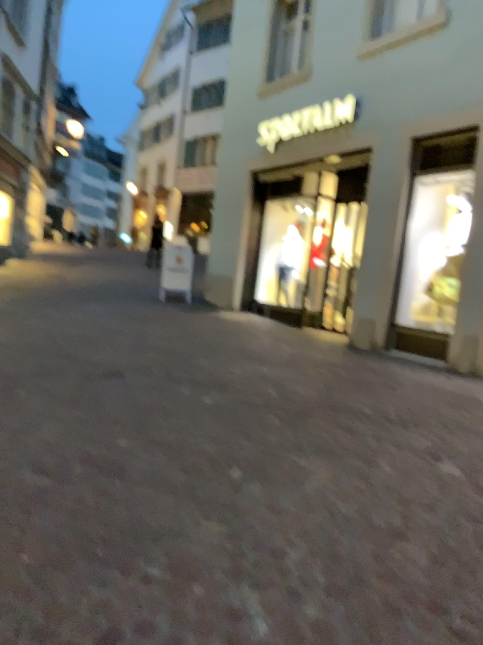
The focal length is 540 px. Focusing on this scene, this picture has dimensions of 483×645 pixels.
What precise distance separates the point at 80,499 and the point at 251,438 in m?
1.19

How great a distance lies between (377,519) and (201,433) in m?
1.33

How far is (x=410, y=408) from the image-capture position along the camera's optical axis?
4145mm

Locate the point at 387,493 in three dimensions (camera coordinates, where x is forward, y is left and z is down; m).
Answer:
(2.74, -0.75, 0.91)

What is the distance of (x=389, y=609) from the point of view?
188 cm

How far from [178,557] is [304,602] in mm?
525

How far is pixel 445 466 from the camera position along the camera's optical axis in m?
3.09

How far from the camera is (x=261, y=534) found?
7.62 ft

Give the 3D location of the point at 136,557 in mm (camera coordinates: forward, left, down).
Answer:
(2127, 413, 951)

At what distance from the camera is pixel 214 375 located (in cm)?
471

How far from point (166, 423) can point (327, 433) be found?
1.07m

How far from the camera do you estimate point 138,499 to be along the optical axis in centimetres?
260

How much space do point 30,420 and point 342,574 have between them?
235cm

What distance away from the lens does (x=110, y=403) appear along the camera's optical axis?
12.9ft

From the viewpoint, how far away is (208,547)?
87.0 inches

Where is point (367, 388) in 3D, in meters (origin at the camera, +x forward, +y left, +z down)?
(4.63, -1.09, 0.62)

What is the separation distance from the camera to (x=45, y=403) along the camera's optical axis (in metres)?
3.92
